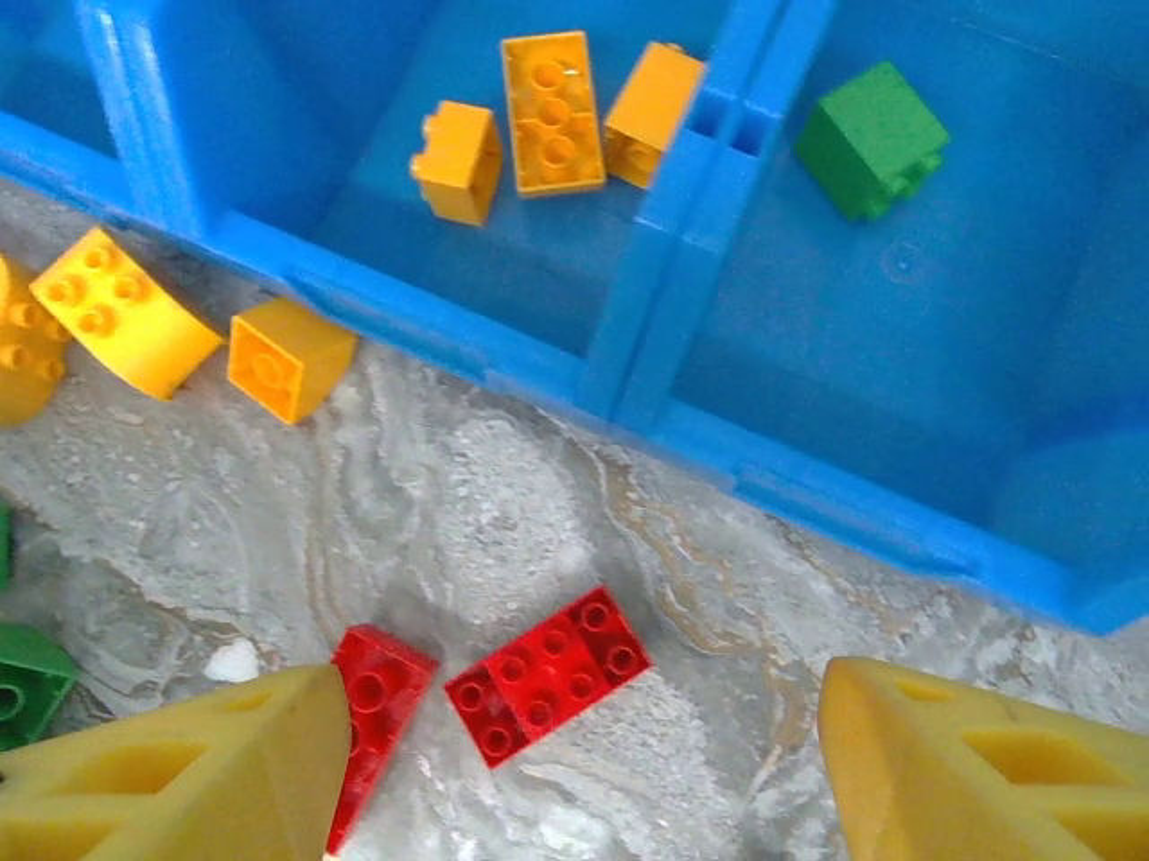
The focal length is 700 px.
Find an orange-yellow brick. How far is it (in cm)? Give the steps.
Position in the image: (97, 291)
Edge pixels: (60, 258), (189, 375)
Apparent size = sqrt((189 - 60)^2 + (375 - 258)^2) = 174 px
Actual size ≈ 5.8 cm
Depth = focal length * actual size / apparent size = 700 * 5.8 / 174 = 23.3 cm
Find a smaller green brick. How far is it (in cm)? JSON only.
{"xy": [871, 142], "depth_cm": 24.6}
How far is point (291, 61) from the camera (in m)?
0.229
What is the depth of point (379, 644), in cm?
23.0
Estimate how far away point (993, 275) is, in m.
0.267
